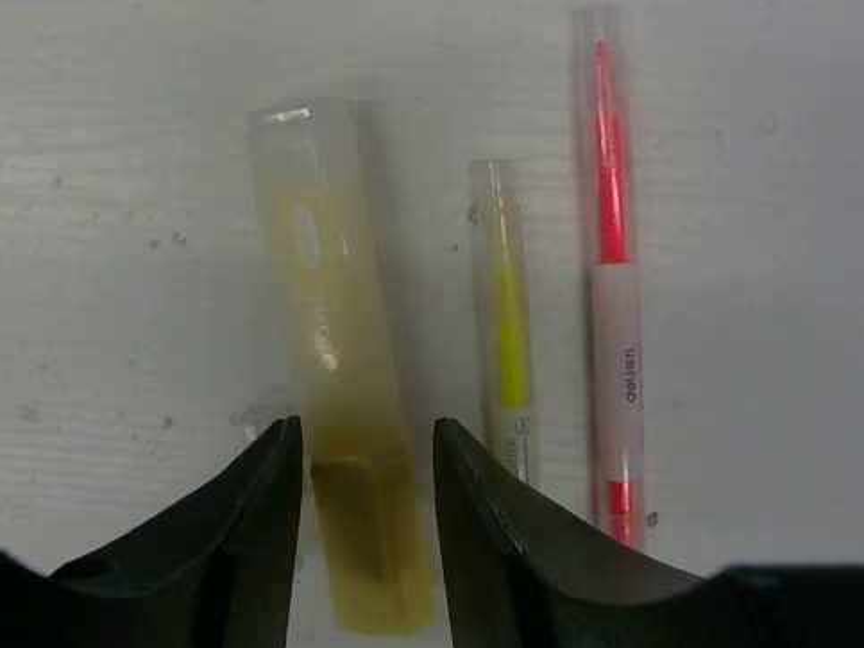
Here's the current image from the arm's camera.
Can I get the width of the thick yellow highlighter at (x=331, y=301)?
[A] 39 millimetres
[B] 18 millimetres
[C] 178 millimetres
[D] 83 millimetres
B

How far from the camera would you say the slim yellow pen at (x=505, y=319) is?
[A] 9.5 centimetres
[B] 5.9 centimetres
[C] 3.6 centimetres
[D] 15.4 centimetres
D

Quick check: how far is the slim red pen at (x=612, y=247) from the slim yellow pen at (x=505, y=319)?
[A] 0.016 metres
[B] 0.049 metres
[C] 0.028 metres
C

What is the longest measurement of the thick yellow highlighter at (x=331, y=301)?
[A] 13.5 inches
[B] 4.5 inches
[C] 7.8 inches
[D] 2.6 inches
B

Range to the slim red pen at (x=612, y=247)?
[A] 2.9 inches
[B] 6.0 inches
B

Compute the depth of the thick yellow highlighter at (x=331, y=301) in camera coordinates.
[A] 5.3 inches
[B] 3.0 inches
A

